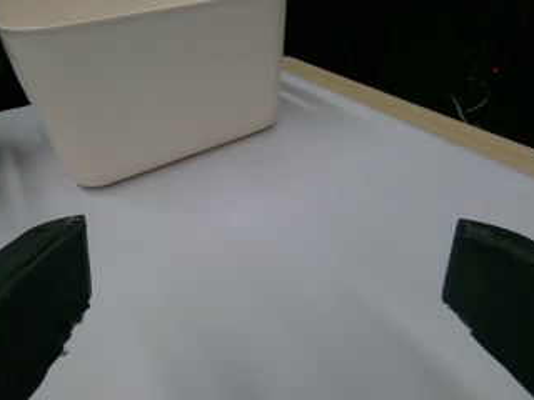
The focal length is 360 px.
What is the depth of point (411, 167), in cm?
34.6
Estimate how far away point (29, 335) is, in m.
0.066
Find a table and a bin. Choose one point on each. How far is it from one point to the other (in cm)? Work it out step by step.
Table: pixel (277, 275), depth ≈ 25.6 cm
Bin: pixel (142, 82), depth ≈ 30.6 cm
Difference in the image plane ≈ 18.7 cm
Depth difference = 30.6 − 25.6 = 5.0 cm
Total distance = √(difference in the image plane² + depth difference²) = √(18.7² + 5.0²) = 19.4 cm
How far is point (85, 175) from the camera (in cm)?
33.1
